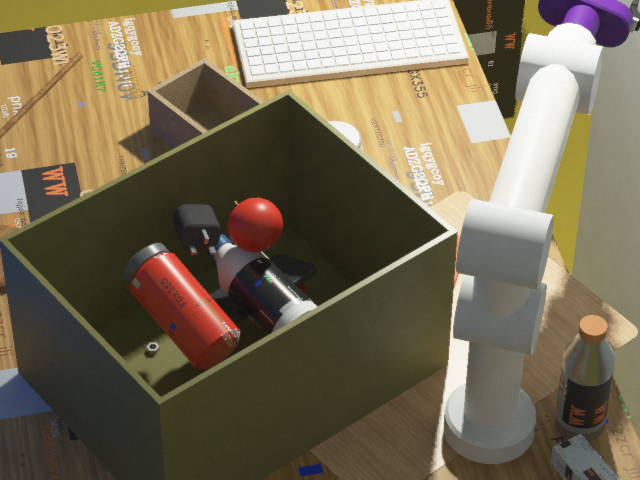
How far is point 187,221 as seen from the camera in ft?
7.90

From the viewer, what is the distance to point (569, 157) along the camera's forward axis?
3962 millimetres

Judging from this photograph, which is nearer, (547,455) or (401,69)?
(547,455)

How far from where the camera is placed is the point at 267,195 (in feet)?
8.47

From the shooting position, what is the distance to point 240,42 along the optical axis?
2.88 metres

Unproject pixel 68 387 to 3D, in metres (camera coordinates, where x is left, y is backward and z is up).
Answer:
(0.278, -2.361, -0.163)

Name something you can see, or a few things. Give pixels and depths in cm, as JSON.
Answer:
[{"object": "bottle", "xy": [585, 381], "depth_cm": 233.9}, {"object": "plug", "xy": [197, 227], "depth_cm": 240.4}]

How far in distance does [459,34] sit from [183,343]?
2.476 ft

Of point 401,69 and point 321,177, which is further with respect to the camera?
point 401,69

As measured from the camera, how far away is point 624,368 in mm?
3334

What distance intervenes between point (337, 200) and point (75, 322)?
0.41m

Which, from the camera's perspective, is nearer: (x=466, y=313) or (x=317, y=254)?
(x=466, y=313)

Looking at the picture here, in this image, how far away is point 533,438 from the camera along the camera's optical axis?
2410mm

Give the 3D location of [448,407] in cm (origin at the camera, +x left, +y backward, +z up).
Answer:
(-14.4, -240.1, -18.8)

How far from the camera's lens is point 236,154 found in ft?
8.19

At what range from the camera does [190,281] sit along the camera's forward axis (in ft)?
7.76

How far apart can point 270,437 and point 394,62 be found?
707 mm

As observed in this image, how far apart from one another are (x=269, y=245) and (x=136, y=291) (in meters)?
0.16
